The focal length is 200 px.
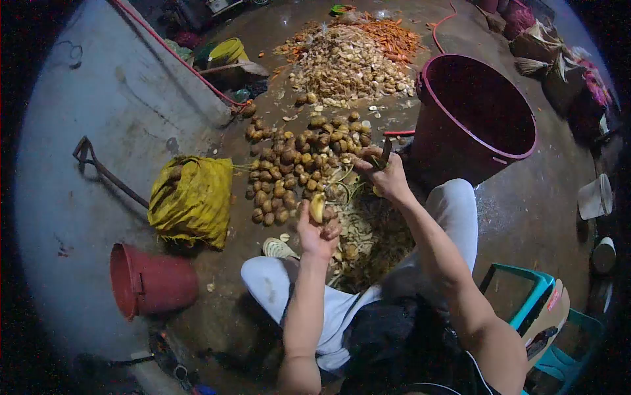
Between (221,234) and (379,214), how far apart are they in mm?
817

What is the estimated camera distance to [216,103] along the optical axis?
1.153m

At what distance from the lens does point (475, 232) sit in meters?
0.377

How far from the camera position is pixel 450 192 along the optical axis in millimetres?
398

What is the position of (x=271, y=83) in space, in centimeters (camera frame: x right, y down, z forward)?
(-40.1, -86.1, 134.5)

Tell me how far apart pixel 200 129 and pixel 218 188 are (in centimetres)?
57.2

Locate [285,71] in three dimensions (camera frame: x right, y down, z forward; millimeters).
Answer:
(-301, -979, 1356)

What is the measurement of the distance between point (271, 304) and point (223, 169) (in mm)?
833

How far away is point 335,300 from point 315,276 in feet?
0.608

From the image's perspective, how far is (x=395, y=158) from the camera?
1.193ft

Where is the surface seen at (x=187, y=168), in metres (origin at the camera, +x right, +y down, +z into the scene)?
(-0.658, -0.133, 0.809)

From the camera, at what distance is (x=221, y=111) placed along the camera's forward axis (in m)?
1.215

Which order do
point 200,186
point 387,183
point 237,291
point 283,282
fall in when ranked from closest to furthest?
point 387,183 < point 283,282 < point 200,186 < point 237,291

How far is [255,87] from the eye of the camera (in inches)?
53.13

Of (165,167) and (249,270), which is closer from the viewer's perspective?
(249,270)

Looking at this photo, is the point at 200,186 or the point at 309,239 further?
the point at 200,186

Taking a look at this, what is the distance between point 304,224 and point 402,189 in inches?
8.16

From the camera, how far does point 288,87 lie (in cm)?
129.6

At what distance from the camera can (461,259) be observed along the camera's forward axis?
0.328m

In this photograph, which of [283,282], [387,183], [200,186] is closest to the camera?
[387,183]

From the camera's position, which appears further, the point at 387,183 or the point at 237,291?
the point at 237,291

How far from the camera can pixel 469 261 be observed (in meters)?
0.372

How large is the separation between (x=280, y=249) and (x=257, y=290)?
1.625ft
